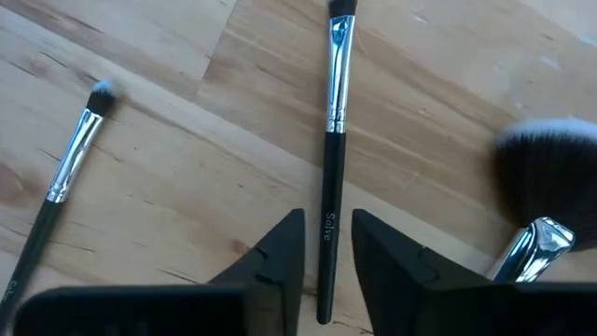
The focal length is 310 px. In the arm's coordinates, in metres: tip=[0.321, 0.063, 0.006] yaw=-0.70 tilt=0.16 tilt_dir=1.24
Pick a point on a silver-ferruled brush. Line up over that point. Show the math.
Silver-ferruled brush: at (334, 140)
Spot straight below the gripper: (332, 209)
Gap right in the picture ≈ 0.001 m
Gap up in the picture ≈ 0.027 m
Picture right, in the arm's axes = (cos(yaw), sin(yaw)) = (cos(-0.70), sin(-0.70)) = (0.765, -0.644)
Picture up, in the arm's axes = (-sin(yaw), cos(yaw)) = (0.644, 0.765)
Move = gap right * picture right + gap up * picture up = 0.001 * (0.765, -0.644) + 0.027 * (0.644, 0.765) = (0.018, 0.020) m
Target = tip + move = (0.321, 0.063) + (0.018, 0.020) = (0.339, 0.083) m
Distance to move = sqrt(0.018^2 + 0.020^2) = 0.027 m
Lined up before moving (within 0.02 m)? 0.027 >= 0.02, so no
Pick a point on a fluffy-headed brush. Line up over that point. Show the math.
Fluffy-headed brush: at (547, 177)
Spot straight below the gripper: (332, 209)
Gap right in the picture ≈ 0.081 m
Gap up in the picture ≈ 0.014 m
Picture right, in the arm's axes = (cos(yaw), sin(yaw)) = (cos(-0.70), sin(-0.70)) = (0.765, -0.644)
Picture up, in the arm's axes = (-sin(yaw), cos(yaw)) = (0.644, 0.765)
Move = gap right * picture right + gap up * picture up = 0.081 * (0.765, -0.644) + 0.014 * (0.644, 0.765) = (0.071, -0.041) m
Target = tip + move = (0.321, 0.063) + (0.071, -0.041) = (0.392, 0.022) m
Distance to move = sqrt(0.071^2 + (-0.041)^2) = 0.082 m
Lined up before moving (within 0.02 m)? 0.082 >= 0.02, so no
